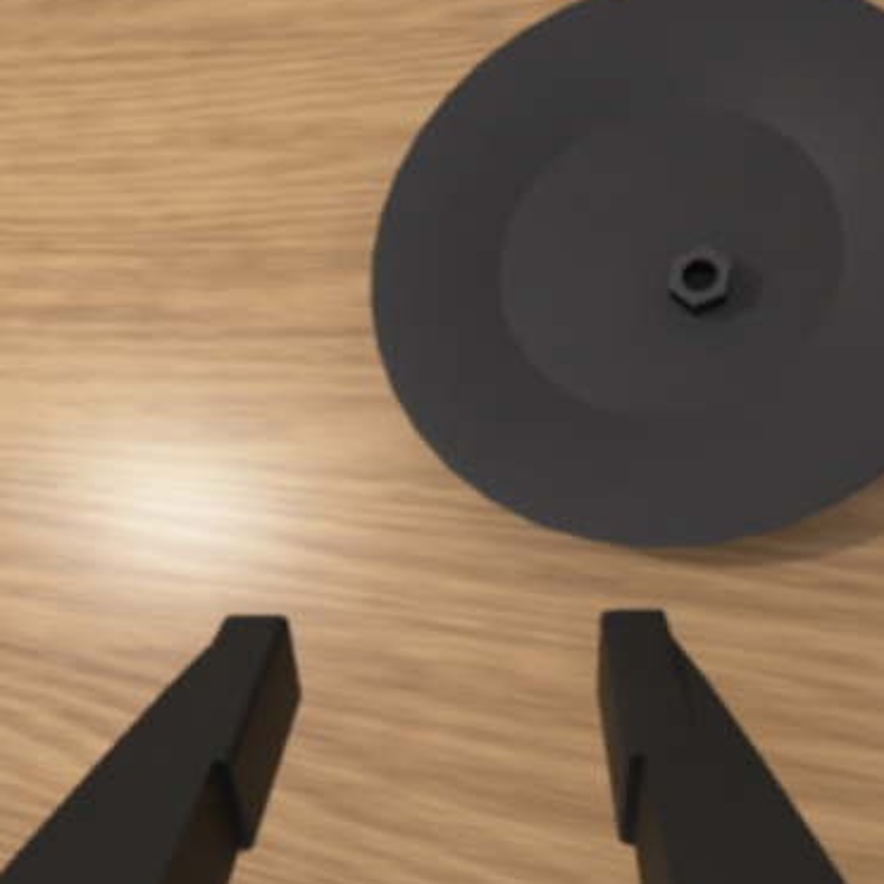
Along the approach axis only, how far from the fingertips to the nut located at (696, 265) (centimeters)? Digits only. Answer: 12.9
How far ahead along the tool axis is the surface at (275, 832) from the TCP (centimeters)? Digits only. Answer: 5.8
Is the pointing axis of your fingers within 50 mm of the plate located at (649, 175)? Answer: no
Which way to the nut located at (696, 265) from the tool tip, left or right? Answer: right
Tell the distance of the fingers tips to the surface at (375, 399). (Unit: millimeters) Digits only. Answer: 144
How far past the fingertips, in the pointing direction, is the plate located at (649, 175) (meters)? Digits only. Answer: 0.158
